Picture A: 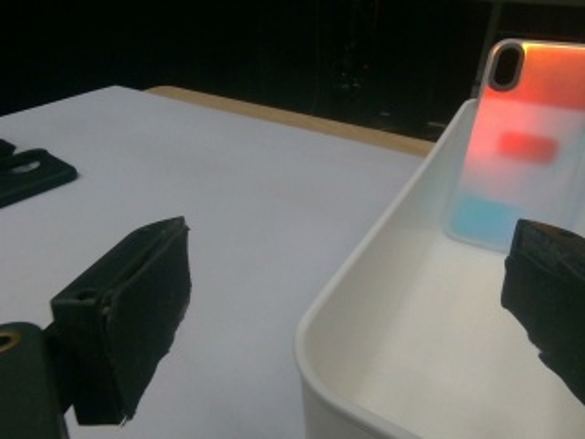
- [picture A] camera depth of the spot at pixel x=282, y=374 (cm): 20.7
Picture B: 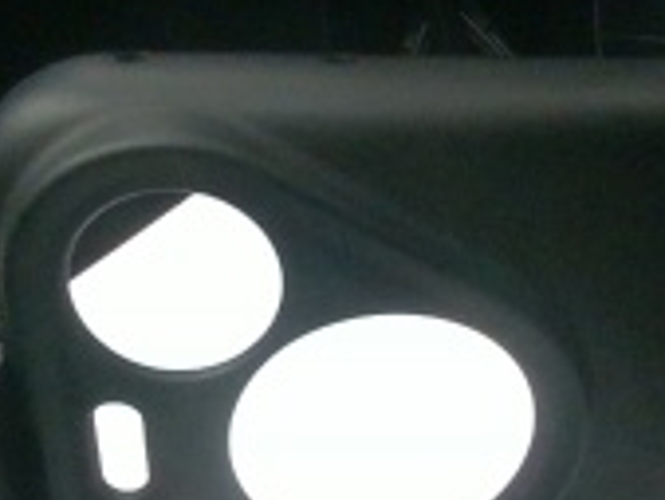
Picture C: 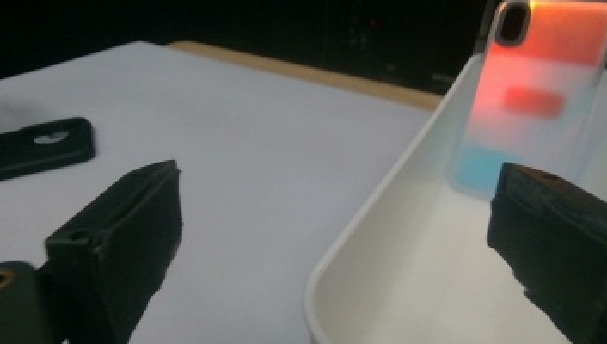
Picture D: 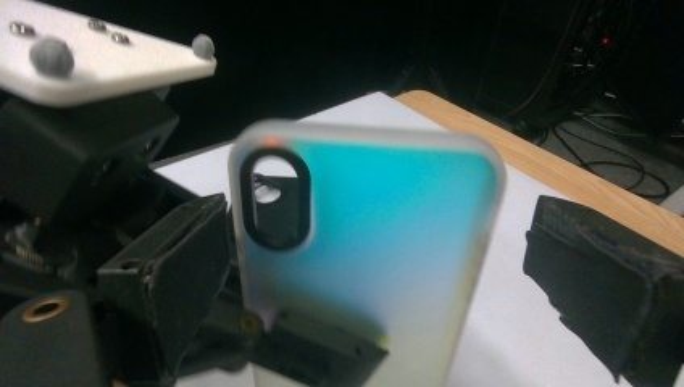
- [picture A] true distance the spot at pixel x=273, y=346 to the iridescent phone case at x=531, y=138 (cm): 22.3
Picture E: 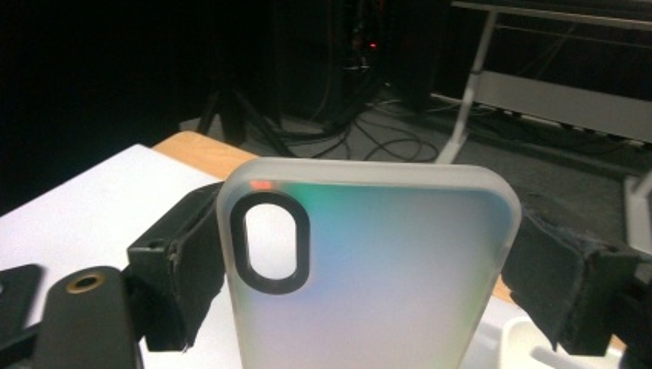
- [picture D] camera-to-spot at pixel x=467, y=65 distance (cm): 140.6
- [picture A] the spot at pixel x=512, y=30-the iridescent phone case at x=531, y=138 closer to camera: iridescent phone case at x=531, y=138
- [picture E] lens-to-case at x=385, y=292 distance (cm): 8.0
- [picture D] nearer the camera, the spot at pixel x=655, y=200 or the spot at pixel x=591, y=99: spot at pixel x=655, y=200
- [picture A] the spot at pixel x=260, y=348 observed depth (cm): 22.2
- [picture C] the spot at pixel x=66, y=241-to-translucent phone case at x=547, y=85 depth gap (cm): 20.1
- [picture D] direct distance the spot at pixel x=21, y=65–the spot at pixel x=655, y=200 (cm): 172.7
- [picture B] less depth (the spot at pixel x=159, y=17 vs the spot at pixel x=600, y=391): spot at pixel x=600, y=391
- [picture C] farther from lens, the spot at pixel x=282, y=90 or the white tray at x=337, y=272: spot at pixel x=282, y=90
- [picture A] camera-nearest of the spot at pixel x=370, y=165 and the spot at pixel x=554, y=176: spot at pixel x=554, y=176
